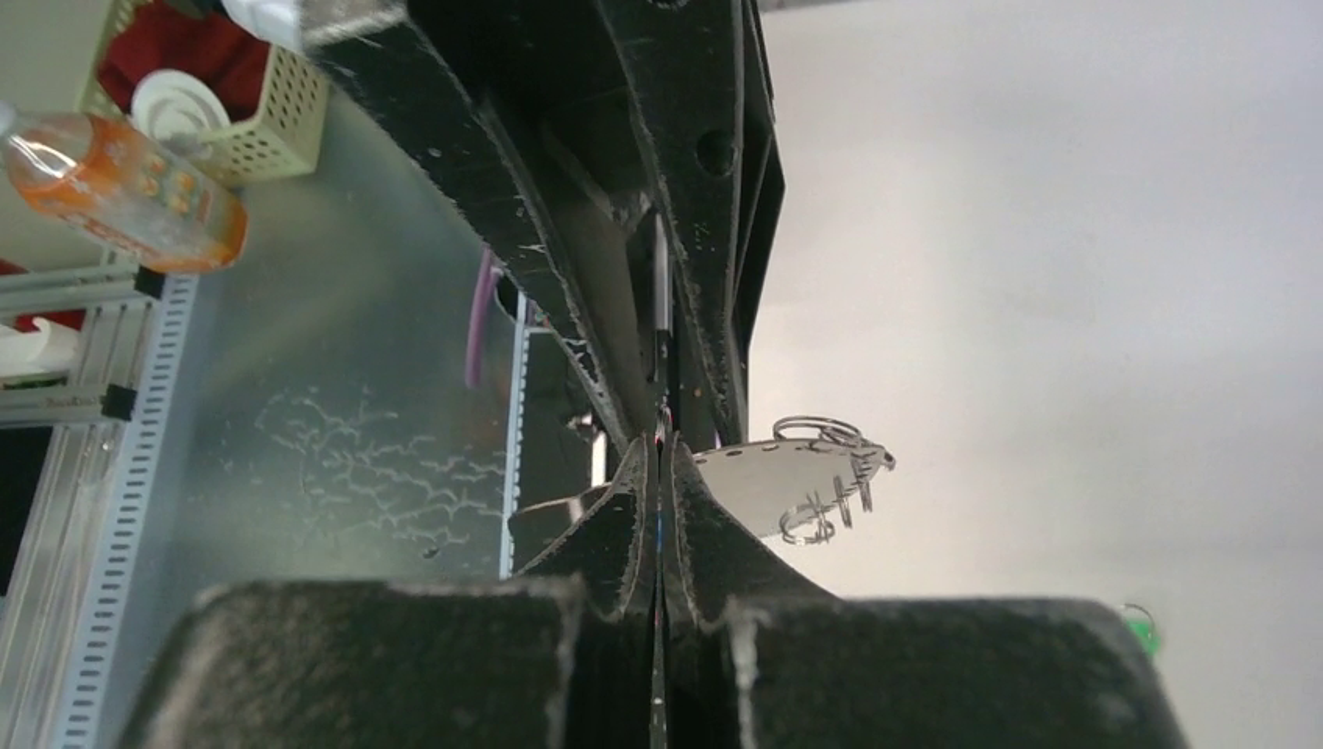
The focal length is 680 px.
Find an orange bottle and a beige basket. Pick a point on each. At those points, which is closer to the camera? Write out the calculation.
Orange bottle: at (94, 175), depth: about 51.2 cm
Beige basket: at (259, 149), depth: about 61.4 cm
Depths: 51.2 < 61.4
Closer: orange bottle
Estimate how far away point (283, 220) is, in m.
0.65
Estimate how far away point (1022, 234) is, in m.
0.51
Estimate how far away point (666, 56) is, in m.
0.11
